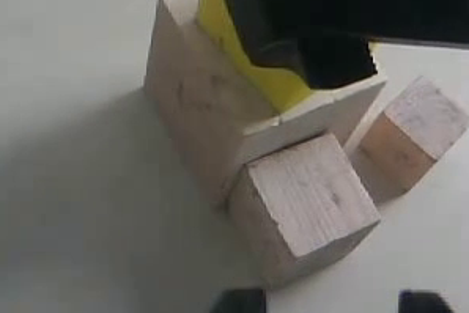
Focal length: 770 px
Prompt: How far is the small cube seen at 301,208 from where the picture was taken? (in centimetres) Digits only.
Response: 35.6

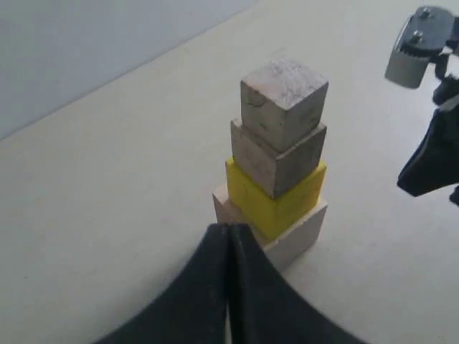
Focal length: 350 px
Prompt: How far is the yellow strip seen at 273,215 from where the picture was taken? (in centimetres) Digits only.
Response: 28.2

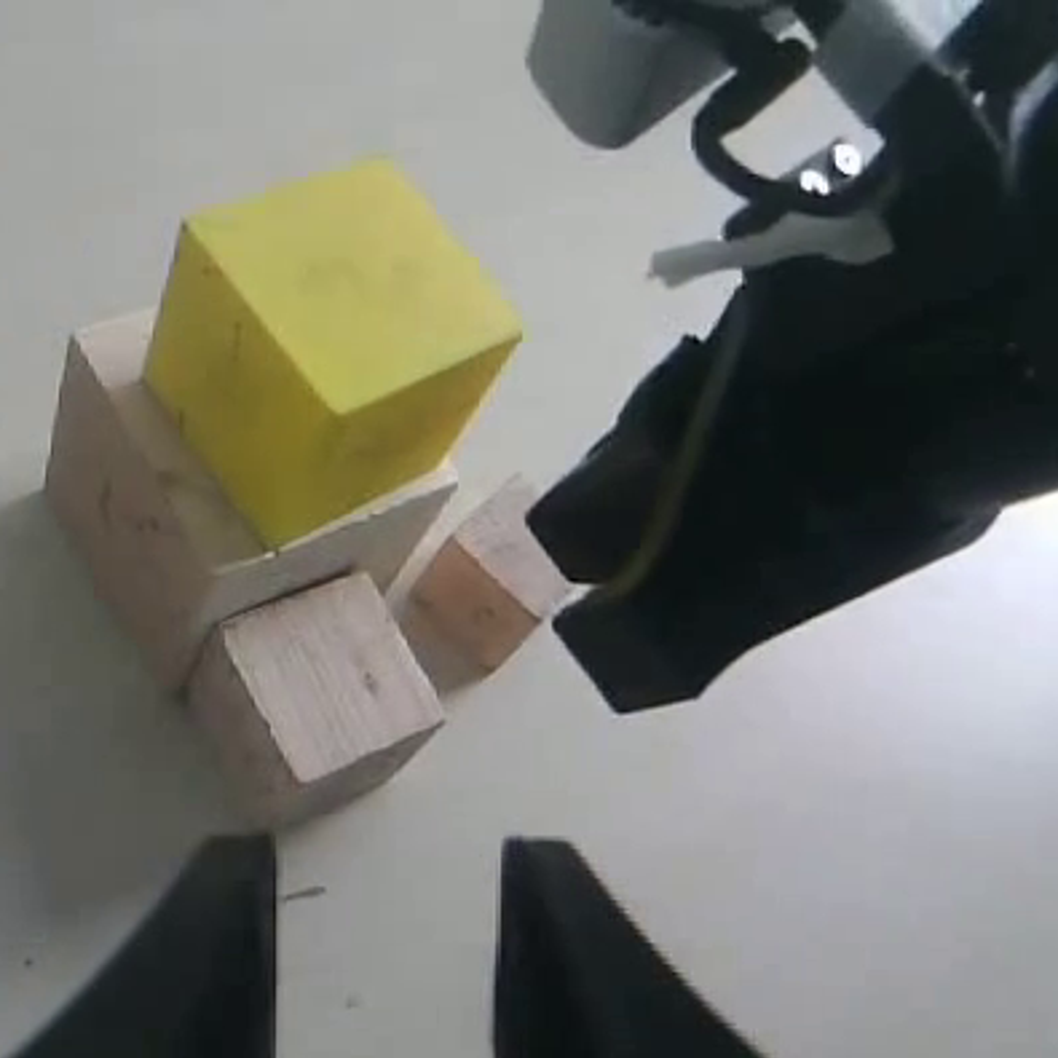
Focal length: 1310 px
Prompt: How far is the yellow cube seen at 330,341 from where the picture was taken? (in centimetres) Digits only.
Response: 29.4

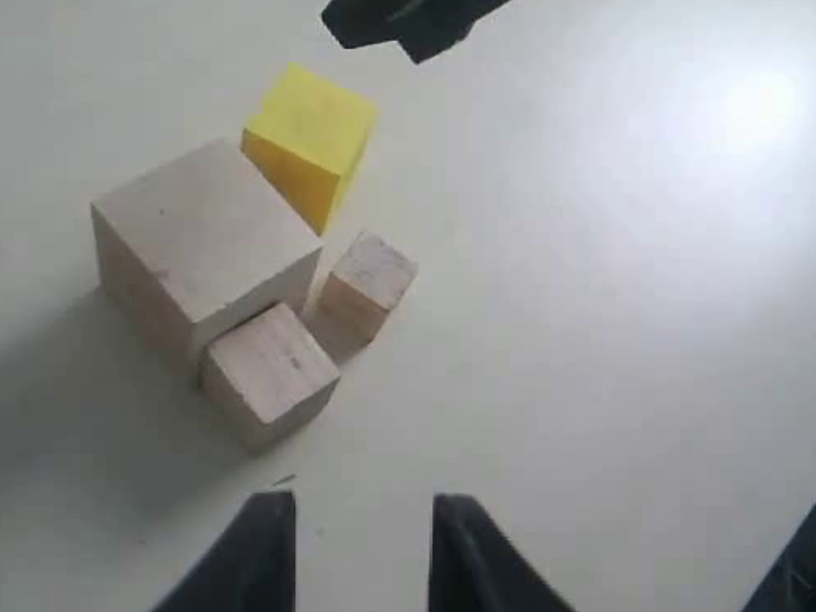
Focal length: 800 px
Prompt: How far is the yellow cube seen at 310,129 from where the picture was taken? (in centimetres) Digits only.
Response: 45.4

